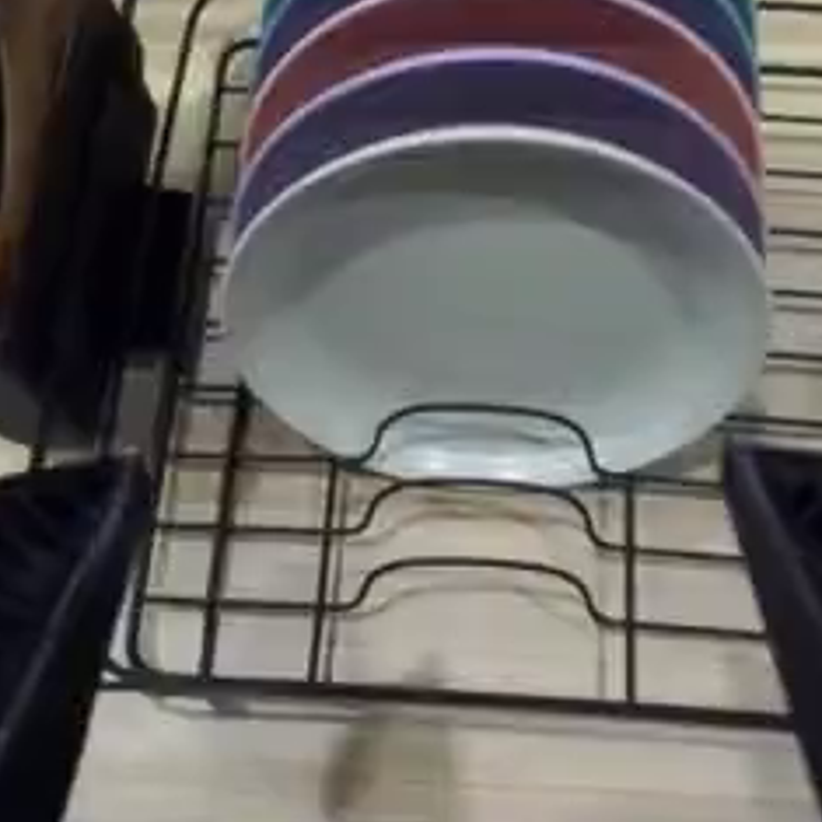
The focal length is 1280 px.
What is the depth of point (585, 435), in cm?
44.8
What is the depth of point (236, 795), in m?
0.441
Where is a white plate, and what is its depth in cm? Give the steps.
Location: (491, 267)
Edge pixels: (225, 306), (764, 306)
Size in the image = 764 - 225 = 539 px
Physical size ≈ 17.1 cm
Depth = focal length * physical size / size in the image = 1280 * 17.1 / 539 = 40.6 cm
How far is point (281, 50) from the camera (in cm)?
40.8
